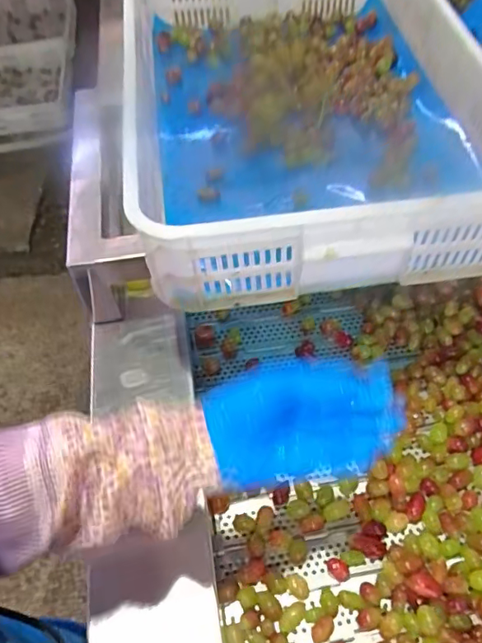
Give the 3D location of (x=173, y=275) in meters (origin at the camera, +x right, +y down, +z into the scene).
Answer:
(-0.064, -0.040, 0.504)

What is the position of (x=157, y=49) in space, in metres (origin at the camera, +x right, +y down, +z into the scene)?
(-0.123, -0.404, 0.845)

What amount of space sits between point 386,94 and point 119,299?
44.3 centimetres

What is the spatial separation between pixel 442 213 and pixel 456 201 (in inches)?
0.59

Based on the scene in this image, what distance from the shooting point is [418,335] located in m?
0.683

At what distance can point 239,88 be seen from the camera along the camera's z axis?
0.764m

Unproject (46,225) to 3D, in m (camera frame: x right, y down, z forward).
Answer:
(-0.876, -0.415, 2.469)

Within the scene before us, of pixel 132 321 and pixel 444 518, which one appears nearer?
pixel 444 518

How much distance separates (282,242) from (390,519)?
1.052 feet

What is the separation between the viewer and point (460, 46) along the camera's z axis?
1.910ft

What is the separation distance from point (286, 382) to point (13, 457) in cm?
19.1

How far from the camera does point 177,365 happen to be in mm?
643

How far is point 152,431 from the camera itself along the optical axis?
332mm

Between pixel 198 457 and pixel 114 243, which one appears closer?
pixel 198 457

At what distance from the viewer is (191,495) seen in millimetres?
342

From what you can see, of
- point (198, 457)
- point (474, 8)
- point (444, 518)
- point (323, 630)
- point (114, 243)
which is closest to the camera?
point (198, 457)

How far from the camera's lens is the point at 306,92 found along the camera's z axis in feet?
2.377

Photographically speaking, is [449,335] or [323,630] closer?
[323,630]

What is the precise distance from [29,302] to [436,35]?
1.713 m

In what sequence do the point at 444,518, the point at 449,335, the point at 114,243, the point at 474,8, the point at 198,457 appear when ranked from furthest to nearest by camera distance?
the point at 474,8 → the point at 449,335 → the point at 114,243 → the point at 444,518 → the point at 198,457

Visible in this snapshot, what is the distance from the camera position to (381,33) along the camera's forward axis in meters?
0.780

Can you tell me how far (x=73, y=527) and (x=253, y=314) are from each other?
434 mm

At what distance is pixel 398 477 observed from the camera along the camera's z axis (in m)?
0.543
